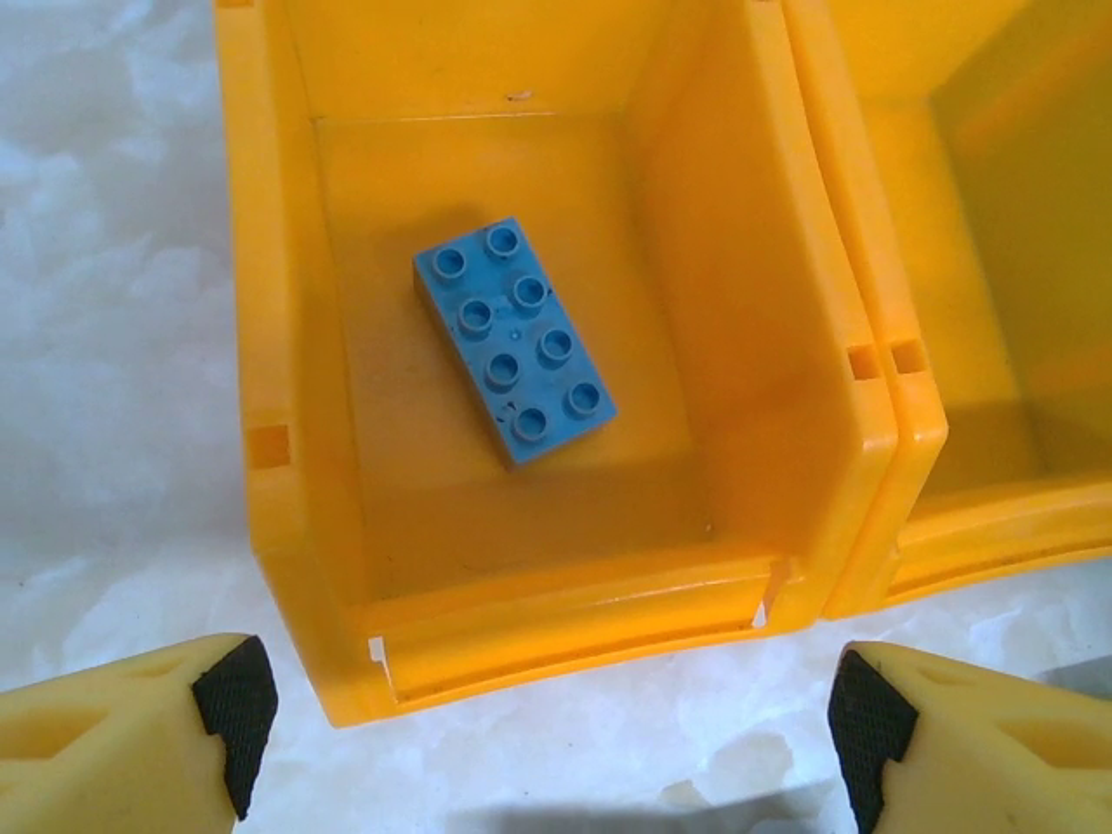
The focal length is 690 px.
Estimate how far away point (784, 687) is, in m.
0.200
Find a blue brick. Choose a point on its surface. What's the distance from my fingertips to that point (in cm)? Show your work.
Where the fingertips would meet: at (550, 672), depth ~ 9.4 cm
Blue brick: at (515, 341), depth ~ 18.5 cm
Ahead = object depth - fingertip depth = 18.5 - 9.4 = 9.1 cm
Right of the fingertips ~ -0.9 cm
Down from the fingertips ~ -5.6 cm
Distance = sqrt(ahead**2 + right**2 + down**2) = sqrt(9.1**2 + (-0.9)**2 + (-5.6)**2) = 10.7 cm
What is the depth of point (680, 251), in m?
0.199
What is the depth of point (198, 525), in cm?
18.2
